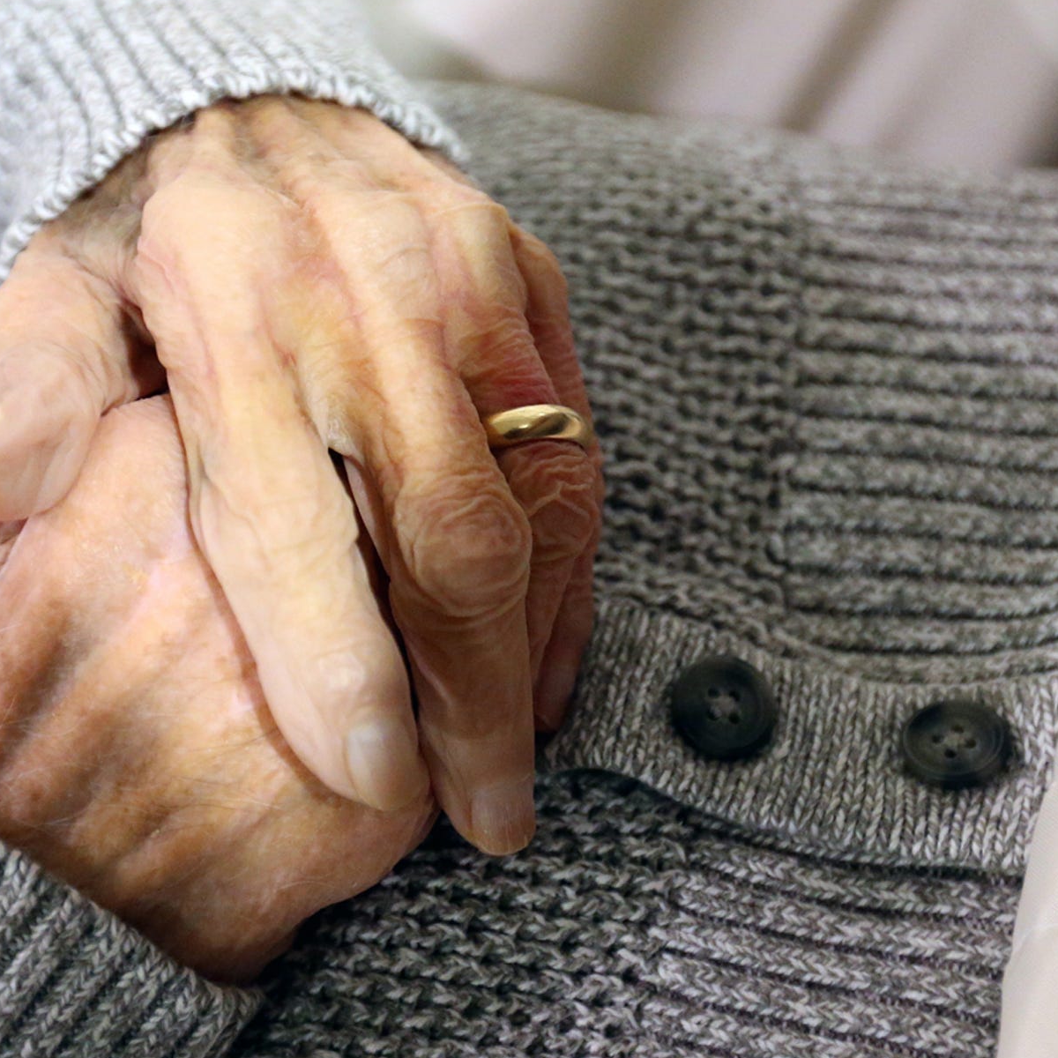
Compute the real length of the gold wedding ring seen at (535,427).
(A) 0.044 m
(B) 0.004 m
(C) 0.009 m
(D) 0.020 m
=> D
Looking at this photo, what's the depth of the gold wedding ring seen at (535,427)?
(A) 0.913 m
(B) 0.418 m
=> B
